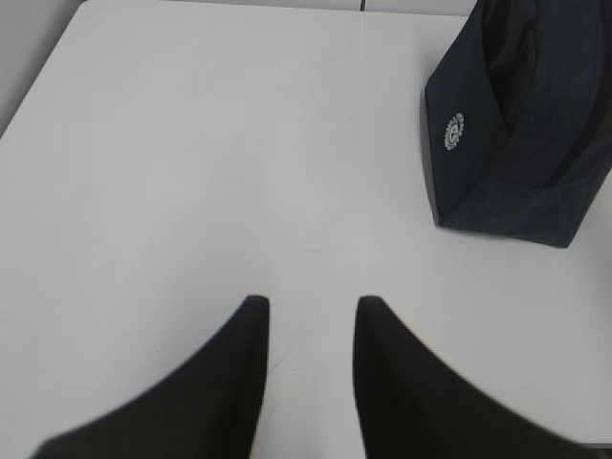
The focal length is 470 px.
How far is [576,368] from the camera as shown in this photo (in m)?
0.375

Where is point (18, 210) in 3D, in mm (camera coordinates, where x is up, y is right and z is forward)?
(3, -266, 439)

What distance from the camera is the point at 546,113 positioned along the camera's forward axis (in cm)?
35.2

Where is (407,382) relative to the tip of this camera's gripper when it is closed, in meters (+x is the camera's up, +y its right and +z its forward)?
(0.004, 0.014, -0.043)

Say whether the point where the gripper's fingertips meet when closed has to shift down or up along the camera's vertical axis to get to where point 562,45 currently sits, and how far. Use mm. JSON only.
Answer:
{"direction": "up", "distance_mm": 151}

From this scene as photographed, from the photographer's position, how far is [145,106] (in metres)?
0.535

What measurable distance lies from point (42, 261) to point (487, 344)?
380 millimetres

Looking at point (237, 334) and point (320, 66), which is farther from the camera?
point (320, 66)

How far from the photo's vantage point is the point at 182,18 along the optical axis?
0.654m

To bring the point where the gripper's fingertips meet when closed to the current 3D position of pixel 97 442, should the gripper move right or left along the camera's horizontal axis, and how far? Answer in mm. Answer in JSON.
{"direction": "left", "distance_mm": 27}

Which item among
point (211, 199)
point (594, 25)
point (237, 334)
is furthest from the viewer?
point (211, 199)

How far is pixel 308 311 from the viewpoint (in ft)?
1.296

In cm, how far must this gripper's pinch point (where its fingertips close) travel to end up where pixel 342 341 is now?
27.1

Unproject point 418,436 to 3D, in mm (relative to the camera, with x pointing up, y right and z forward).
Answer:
(-29, 15, 63)

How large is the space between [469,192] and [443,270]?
2.89 inches

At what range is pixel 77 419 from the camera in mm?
333

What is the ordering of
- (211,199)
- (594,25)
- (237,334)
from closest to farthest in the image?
(237,334) → (594,25) → (211,199)

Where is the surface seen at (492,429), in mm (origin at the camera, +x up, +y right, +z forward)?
(-29, 25, 63)

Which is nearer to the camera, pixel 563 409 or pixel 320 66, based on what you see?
pixel 563 409

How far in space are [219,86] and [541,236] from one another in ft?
1.277

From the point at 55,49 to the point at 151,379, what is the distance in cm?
44.9

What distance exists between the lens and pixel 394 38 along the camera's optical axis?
66.0 cm

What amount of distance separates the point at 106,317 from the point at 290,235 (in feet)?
0.557

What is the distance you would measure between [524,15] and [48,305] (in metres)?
0.436

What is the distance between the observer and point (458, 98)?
1.490 feet

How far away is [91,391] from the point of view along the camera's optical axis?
0.345 meters
